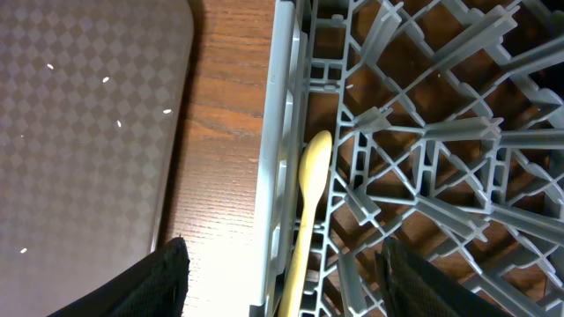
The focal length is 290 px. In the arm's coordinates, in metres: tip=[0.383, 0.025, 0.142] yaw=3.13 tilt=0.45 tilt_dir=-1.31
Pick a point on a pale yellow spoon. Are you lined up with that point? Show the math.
Pale yellow spoon: pixel (315, 158)
Where the gripper would land: (301, 203)
Offset right in the picture ≈ 0.012 m
Offset up in the picture ≈ 0.034 m
Picture right, in the arm's axes = (cos(yaw), sin(yaw)) = (cos(3.13), sin(3.13)) = (-1.000, 0.012)
Picture up, in the arm's axes = (-sin(yaw), cos(yaw)) = (-0.012, -1.000)
Move = offset right × picture right + offset up × picture up = 0.012 × (-1.000, 0.012) + 0.034 × (-0.012, -1.000) = (-0.012, -0.034) m
New position = tip + move = (0.383, 0.025) + (-0.012, -0.034) = (0.371, -0.009) m
Distance to move = √((-0.012)² + (-0.034)²) = 0.036 m
Lined up (within 0.02 m)? 0.036 ≥ 0.02, so no
